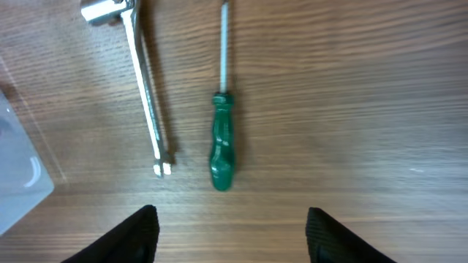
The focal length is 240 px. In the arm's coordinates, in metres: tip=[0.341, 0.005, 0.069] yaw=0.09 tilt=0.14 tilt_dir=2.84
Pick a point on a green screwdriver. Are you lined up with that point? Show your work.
Green screwdriver: pixel (223, 154)
Spot straight below the gripper: (247, 136)
Error right in the picture ~ -0.015 m
Error up in the picture ~ -0.007 m
Picture right, in the arm's axes = (cos(yaw), sin(yaw)) = (cos(0.09), sin(0.09)) = (0.996, 0.090)
Picture up, in the arm's axes = (-sin(yaw), cos(yaw)) = (-0.090, 0.996)
Move = error right * picture right + error up * picture up = -0.015 * (0.996, 0.090) + (-0.007) * (-0.090, 0.996) = (-0.014, -0.008) m
New position = tip + move = (0.341, 0.005) + (-0.014, -0.008) = (0.327, -0.003) m
Length of the move = sqrt((-0.014)**2 + (-0.008)**2) = 0.016 m
Lined up (within 0.02 m)? 0.016 < 0.02, so yes
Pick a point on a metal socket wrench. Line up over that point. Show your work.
Metal socket wrench: pixel (101, 11)
Spot straight below the gripper: (247, 136)
Error right in the picture ~ -0.089 m
Error up in the picture ~ 0.082 m
Picture right, in the arm's axes = (cos(yaw), sin(yaw)) = (cos(0.09), sin(0.09)) = (0.996, 0.090)
Picture up, in the arm's axes = (-sin(yaw), cos(yaw)) = (-0.090, 0.996)
Move = error right * picture right + error up * picture up = -0.089 * (0.996, 0.090) + 0.082 * (-0.090, 0.996) = (-0.096, 0.074) m
New position = tip + move = (0.341, 0.005) + (-0.096, 0.074) = (0.245, 0.079) m
Length of the move = sqrt((-0.096)**2 + 0.074**2) = 0.121 m
Lined up before moving (within 0.02 m)? 0.121 >= 0.02, so no
